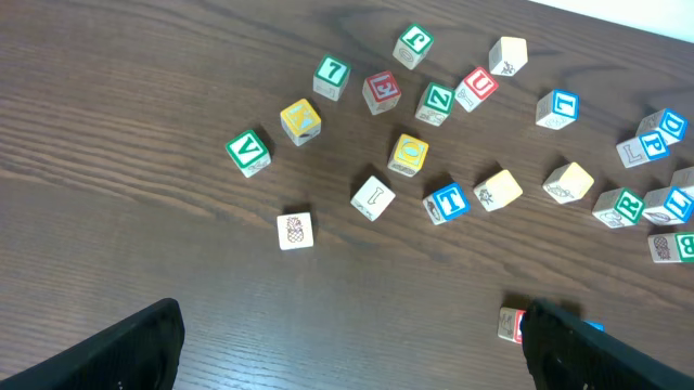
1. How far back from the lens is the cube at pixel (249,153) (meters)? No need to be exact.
0.33 meters
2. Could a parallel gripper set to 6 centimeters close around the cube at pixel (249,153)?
yes
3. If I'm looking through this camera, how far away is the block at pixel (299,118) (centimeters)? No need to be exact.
35 centimeters
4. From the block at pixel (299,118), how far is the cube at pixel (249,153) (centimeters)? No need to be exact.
6 centimeters
